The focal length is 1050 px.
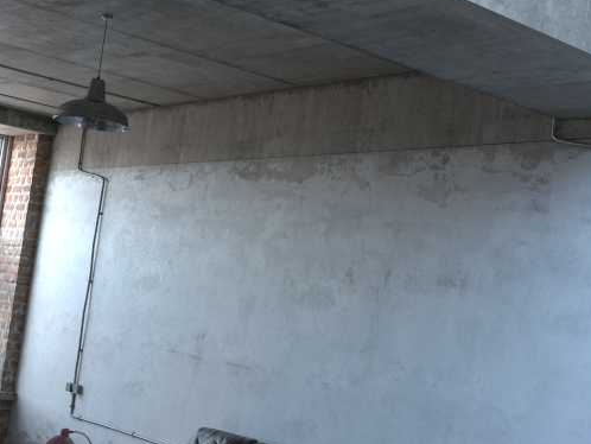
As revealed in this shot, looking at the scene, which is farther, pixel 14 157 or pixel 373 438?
pixel 14 157

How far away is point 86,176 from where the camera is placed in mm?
11476

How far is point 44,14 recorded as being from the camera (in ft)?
24.9

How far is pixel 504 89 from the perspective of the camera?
5.88 meters

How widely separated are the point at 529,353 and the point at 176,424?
4.00 m

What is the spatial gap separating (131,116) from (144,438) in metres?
3.25

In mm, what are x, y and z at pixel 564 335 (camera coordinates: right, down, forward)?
(1624, 688, 6240)

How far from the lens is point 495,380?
6615 millimetres

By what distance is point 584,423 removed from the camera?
6.03m

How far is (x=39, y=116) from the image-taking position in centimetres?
1209

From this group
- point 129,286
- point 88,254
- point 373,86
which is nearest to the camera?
point 373,86

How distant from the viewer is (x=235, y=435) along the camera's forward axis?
8277 mm

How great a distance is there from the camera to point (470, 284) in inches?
272

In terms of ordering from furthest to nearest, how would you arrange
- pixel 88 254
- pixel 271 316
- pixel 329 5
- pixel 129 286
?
pixel 88 254, pixel 129 286, pixel 271 316, pixel 329 5

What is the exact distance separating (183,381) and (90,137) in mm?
3341

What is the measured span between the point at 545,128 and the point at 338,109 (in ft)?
6.95

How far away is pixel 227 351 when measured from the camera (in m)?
8.97

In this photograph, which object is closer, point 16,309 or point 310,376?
point 310,376

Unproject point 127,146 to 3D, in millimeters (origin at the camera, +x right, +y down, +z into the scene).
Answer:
(-1675, -759, 10869)

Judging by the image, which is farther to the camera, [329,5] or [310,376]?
[310,376]

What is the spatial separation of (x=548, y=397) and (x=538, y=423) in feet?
0.58

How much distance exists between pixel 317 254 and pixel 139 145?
124 inches

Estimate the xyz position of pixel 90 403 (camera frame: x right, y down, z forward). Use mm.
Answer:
(-1993, 1780, 10654)
